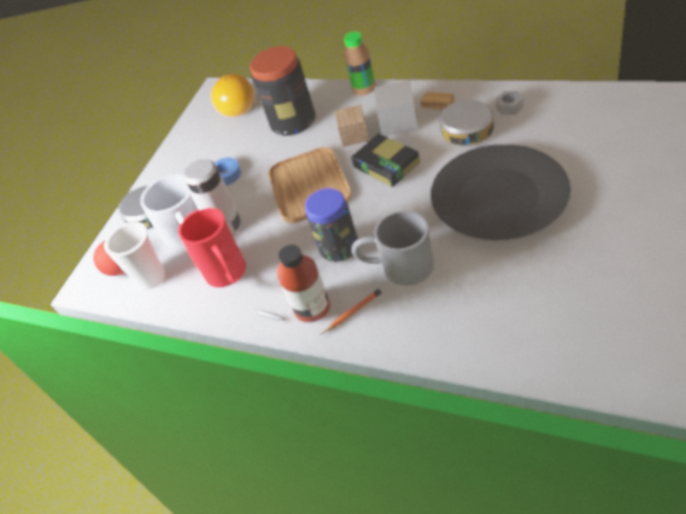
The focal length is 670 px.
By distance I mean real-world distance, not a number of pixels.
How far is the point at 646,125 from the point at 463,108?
274mm

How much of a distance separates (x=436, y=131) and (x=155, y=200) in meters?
0.485

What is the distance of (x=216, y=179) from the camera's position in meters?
0.990

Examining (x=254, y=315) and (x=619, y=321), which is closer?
(x=619, y=321)

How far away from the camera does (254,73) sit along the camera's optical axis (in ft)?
3.656

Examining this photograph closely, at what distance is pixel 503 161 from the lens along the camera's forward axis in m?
1.044

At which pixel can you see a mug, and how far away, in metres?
(212, 249), 0.943 metres

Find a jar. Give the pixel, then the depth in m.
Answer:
(331,225), 0.927 m

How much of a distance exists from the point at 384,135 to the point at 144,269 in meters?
0.445

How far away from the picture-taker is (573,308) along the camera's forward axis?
2.845ft

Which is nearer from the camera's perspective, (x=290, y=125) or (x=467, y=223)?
(x=467, y=223)

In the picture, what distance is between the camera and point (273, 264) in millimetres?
1017

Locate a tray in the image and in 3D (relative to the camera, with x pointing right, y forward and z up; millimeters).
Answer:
[304,181], at (-65, 1118, 129)

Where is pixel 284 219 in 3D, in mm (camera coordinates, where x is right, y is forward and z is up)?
(-93, 1064, 61)

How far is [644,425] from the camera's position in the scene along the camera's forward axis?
77.3 cm

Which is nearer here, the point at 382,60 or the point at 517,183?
the point at 517,183

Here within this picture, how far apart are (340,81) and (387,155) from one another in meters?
0.279

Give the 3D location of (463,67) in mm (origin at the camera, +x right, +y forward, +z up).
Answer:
(438, 2437, 693)

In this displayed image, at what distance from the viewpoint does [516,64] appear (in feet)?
7.819

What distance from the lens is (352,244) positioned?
38.39 inches

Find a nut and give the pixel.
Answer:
[509,102]
